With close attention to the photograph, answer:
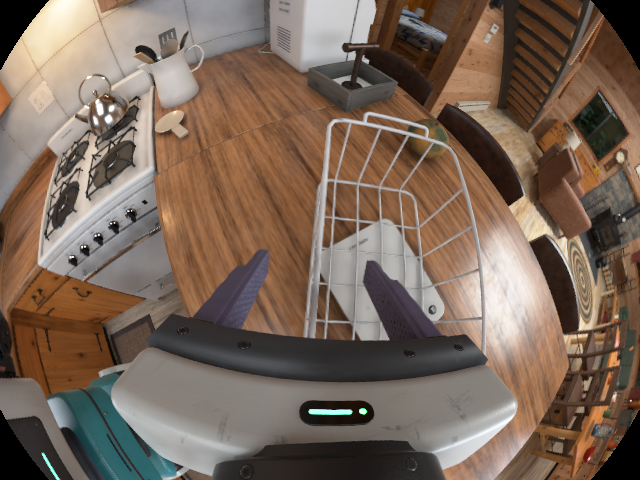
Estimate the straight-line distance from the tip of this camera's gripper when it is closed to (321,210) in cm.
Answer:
5.6

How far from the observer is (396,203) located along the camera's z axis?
1.439ft

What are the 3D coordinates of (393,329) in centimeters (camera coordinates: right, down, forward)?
(4.5, 5.5, 12.1)

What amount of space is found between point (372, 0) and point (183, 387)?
91.3cm

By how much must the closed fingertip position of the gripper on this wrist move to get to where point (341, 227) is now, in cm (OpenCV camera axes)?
(4.3, -4.9, 19.9)

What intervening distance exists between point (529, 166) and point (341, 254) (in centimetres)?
383.8

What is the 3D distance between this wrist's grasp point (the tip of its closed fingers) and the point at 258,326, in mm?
196

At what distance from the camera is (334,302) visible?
35.6cm

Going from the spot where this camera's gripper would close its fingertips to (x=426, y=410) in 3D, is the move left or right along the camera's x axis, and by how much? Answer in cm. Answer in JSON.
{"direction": "right", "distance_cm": 3.2}

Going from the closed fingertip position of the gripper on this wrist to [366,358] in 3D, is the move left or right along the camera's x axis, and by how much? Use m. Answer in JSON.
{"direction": "right", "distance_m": 0.019}

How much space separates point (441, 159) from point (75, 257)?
3.867 feet

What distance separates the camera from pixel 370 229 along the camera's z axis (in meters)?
0.39

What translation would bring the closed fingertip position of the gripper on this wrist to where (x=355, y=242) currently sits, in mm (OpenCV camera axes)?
(65, -21, 172)

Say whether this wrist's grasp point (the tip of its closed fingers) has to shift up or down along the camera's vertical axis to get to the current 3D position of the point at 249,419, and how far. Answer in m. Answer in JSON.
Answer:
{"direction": "down", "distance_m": 0.017}

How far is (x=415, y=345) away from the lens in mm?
72

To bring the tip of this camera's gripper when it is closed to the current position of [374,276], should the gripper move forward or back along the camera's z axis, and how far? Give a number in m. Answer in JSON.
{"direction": "back", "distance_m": 0.031}

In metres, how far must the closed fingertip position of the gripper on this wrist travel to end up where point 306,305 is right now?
0.14

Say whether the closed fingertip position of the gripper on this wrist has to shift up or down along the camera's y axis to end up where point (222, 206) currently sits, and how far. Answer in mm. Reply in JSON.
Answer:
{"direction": "up", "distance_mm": 92}

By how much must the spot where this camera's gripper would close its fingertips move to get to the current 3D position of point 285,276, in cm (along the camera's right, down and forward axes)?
(-5.6, 3.6, 15.7)

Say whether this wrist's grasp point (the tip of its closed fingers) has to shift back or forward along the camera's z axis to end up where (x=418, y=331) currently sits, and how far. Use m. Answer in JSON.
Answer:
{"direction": "back", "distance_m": 0.108}
